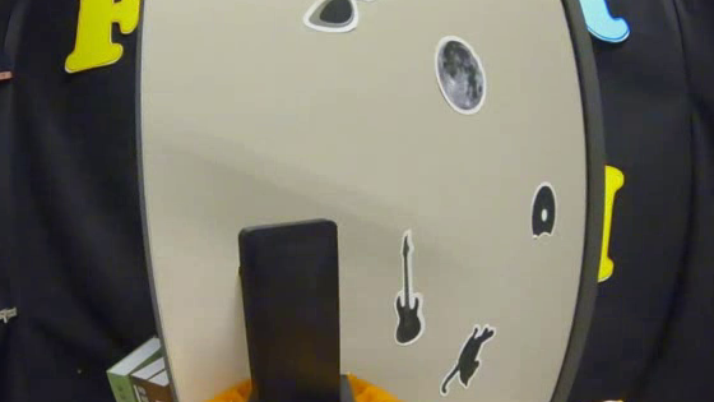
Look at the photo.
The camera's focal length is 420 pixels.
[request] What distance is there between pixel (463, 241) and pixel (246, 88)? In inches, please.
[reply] Approximately 6in.
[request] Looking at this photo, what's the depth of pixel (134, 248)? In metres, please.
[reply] Roughly 0.79m.
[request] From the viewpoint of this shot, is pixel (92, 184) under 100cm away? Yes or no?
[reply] Yes
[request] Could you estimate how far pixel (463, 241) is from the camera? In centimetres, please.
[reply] Roughly 21cm from the viewpoint.
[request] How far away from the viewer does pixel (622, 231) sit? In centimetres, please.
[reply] Somewhere near 87cm.
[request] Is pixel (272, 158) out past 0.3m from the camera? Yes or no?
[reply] No
